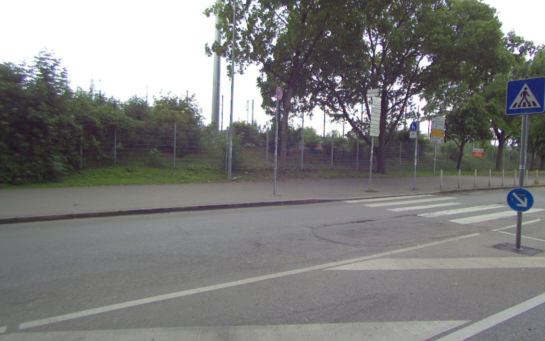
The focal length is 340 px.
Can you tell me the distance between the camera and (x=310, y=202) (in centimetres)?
1082

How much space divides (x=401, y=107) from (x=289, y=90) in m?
9.15

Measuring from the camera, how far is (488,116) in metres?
27.6

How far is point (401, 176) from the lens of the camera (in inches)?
796

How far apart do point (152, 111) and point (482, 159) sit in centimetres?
3679

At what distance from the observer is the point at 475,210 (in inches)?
386

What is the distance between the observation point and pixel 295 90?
18.8 meters

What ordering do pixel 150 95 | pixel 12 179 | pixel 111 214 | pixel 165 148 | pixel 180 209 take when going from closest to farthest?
pixel 111 214, pixel 180 209, pixel 12 179, pixel 165 148, pixel 150 95

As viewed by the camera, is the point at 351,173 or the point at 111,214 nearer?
the point at 111,214

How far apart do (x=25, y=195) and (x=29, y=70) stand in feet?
18.8

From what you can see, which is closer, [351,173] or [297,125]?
[351,173]

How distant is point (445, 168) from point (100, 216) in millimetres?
28040

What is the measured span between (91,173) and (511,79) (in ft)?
46.7

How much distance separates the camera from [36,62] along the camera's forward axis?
1259 centimetres

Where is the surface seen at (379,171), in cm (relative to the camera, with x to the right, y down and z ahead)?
(727, 7, 2237)

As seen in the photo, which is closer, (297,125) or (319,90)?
(319,90)

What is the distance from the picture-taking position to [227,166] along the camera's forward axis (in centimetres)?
1580

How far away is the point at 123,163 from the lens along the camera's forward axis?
15.6 meters

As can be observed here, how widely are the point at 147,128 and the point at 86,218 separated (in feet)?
33.2

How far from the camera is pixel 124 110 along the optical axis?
55.3 ft

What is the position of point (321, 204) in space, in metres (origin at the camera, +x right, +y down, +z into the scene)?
(1.56, 1.02, 10.63)

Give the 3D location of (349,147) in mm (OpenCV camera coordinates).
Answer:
(6077, -1699, 26089)

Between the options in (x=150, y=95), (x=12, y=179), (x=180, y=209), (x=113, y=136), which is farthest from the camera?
(x=150, y=95)
